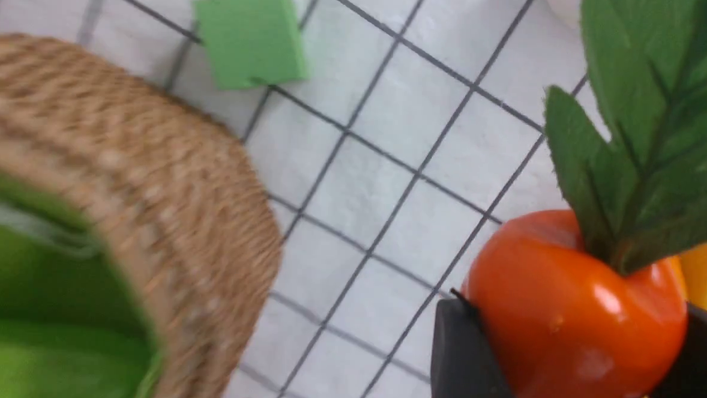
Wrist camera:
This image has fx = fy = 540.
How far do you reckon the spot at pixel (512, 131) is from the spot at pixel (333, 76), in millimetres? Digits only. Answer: 79
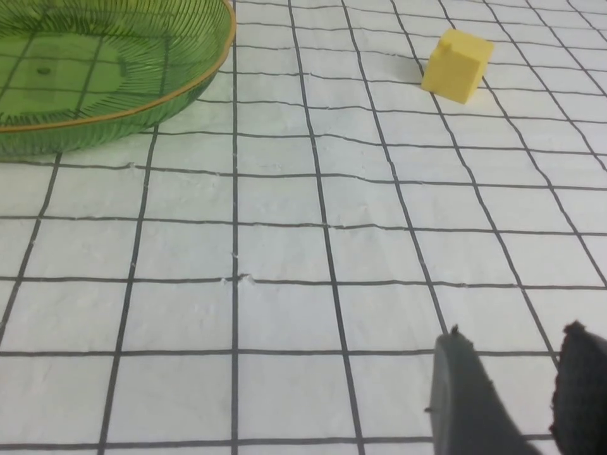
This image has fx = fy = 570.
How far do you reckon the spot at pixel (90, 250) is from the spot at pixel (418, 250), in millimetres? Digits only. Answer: 161
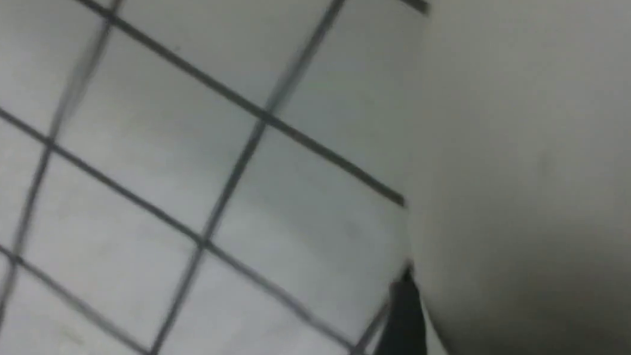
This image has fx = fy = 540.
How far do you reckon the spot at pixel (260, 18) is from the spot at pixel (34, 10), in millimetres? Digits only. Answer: 70
